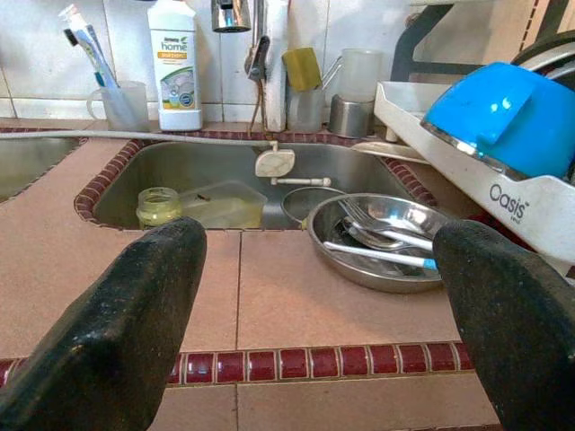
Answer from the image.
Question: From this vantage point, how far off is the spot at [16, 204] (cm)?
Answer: approximately 39.4cm

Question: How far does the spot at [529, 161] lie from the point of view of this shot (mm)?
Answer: approximately 299mm

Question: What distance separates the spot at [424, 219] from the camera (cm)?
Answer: approximately 33.9cm

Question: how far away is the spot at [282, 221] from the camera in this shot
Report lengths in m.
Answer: approximately 0.619m

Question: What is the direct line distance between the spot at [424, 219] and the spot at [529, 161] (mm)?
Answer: approximately 97mm

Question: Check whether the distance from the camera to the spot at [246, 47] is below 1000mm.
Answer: yes

